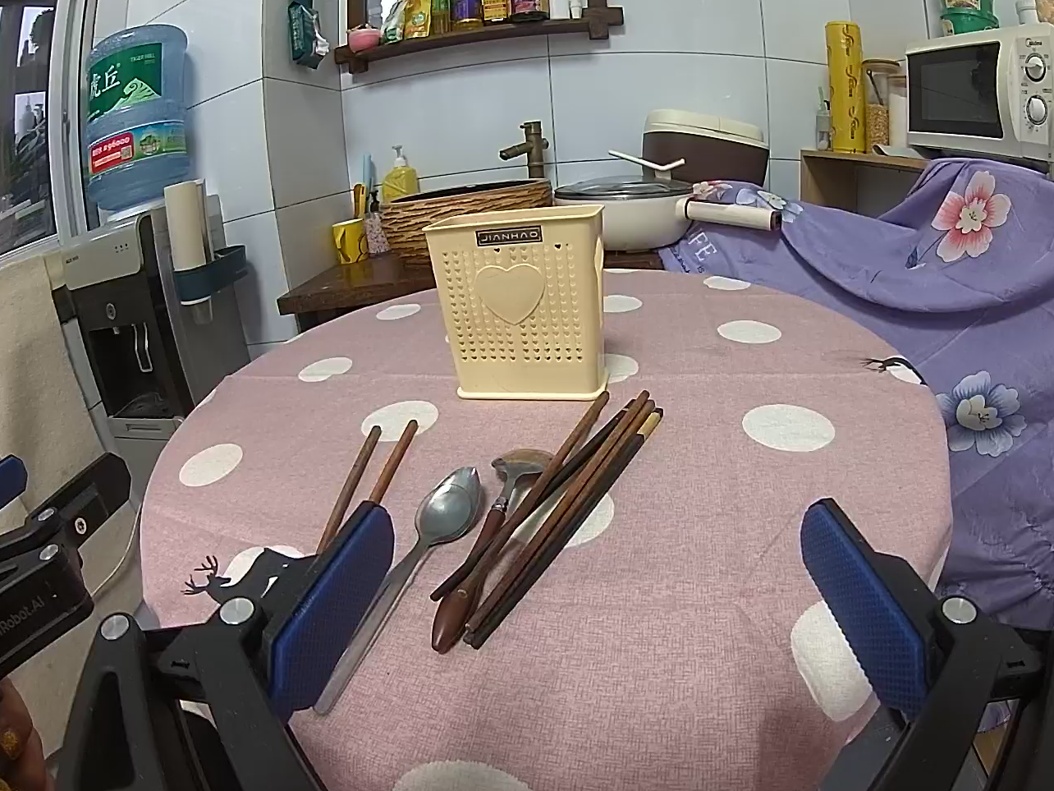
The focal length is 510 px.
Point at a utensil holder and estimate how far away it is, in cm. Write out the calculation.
Position in the image: (520, 277)
Opposite edges: (441, 306), (602, 302)
Size in the image = √((602 - 441)² + (306 - 302)²) = 161 px
Real size ≈ 13.6 cm
Depth = focal length · real size / size in the image = 510 · 13.6 / 161 = 43.1 cm
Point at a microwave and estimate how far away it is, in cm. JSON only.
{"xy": [985, 91], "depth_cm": 62.2}
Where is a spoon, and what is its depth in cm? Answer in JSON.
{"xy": [446, 514], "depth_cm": 28.0}
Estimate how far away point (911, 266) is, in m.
0.716
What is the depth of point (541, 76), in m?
1.193
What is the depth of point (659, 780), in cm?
13.9
